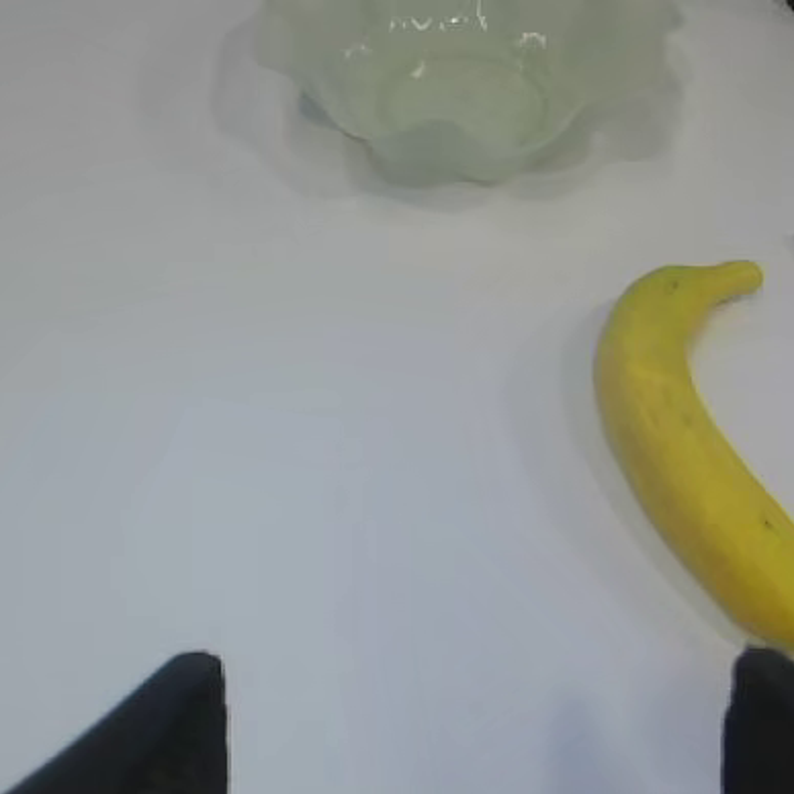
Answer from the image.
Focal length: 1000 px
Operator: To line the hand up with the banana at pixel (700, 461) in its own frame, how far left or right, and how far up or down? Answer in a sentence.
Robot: Move the gripper 0.087 meters to the right and 0.062 meters down.
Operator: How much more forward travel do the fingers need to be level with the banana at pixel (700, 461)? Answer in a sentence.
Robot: Depth-wise, along the approach, the banana at pixel (700, 461) lies in front of the fingers by 0.246 meters.
